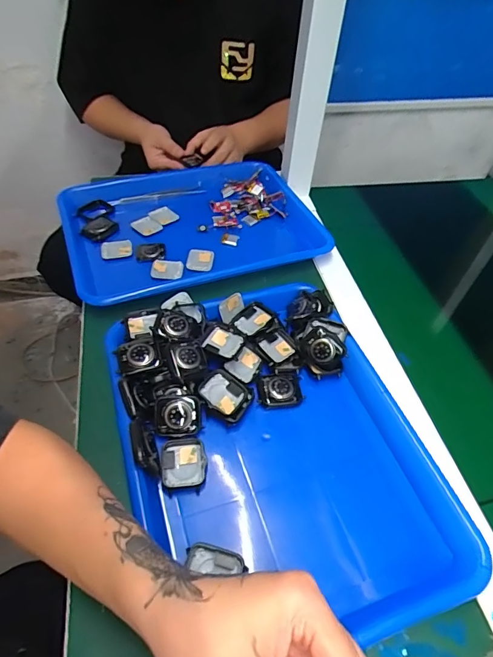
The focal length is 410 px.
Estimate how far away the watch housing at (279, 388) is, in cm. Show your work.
Edge pixels: (256, 391), (301, 391)
Physical size ≈ 4.5 cm
Size in pixels = 301 - 256 = 45 px
Distance from the camera = focal length * physical size / size in pixels = 410 * 4.5 / 45 = 41.0 cm
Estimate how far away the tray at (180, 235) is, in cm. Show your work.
Edge pixels: (73, 282), (324, 226)
Physical size ≈ 37.6 cm
Size in pixels = sqrt((324 - 73)^2 + (282 - 226)^2) = 257 px
Distance from the camera = focal length * physical size / size in pixels = 410 * 37.6 / 257 = 60.0 cm
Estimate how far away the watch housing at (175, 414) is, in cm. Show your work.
Edge pixels: (154, 416), (200, 416)
Physical size ≈ 4.3 cm
Size in pixels = 200 - 154 = 46 px
Distance from the camera = focal length * physical size / size in pixels = 410 * 4.3 / 46 = 38.3 cm
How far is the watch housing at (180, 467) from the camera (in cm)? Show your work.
Edge pixels: (184, 439), (184, 488)
Physical size ≈ 4.4 cm
Size in pixels = 488 - 439 = 49 px
Distance from the camera = focal length * physical size / size in pixels = 410 * 4.4 / 49 = 36.8 cm
